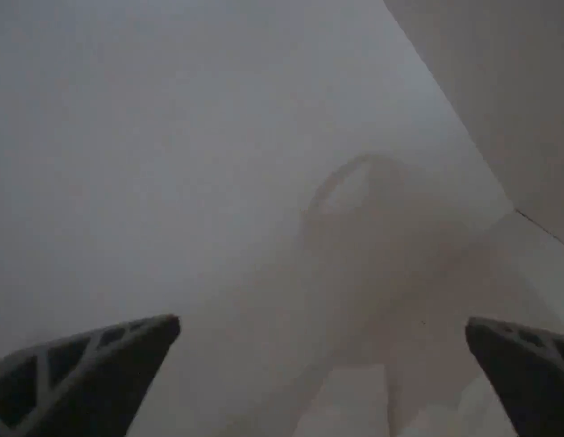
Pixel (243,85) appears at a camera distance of 0.371 meters.
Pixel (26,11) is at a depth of 0.326 meters.
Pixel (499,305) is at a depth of 0.405 meters.
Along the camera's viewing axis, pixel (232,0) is 0.340 meters out.
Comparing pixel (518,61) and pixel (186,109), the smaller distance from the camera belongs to pixel (518,61).
